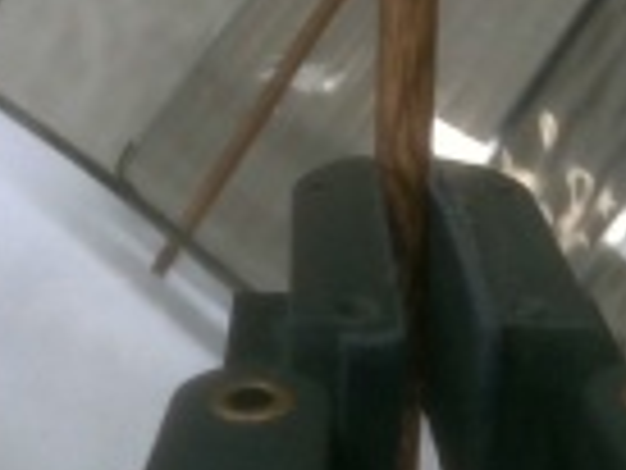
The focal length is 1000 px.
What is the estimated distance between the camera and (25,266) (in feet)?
1.080

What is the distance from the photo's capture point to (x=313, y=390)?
0.068m

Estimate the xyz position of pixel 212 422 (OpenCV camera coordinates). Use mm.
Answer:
(-6, 12, 65)

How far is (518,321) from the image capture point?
0.235 feet

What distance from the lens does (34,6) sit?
10.87 inches

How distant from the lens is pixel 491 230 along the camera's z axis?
83 mm

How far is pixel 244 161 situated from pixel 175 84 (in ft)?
0.143

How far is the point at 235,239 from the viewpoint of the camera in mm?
295

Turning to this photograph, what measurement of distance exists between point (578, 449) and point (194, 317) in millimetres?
231

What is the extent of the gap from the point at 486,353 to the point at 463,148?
0.207m

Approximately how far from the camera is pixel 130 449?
286 mm

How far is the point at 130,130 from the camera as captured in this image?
0.323 meters

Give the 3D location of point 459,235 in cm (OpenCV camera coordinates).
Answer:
(1.2, 0.0, 8.2)

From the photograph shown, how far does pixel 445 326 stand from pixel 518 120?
0.109 metres

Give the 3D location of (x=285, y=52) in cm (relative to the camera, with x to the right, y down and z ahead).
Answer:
(-0.9, -5.8, 31.4)

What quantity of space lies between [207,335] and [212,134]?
66 millimetres

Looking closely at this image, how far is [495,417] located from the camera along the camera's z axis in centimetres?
7.3

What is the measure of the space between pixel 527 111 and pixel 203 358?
0.449 feet
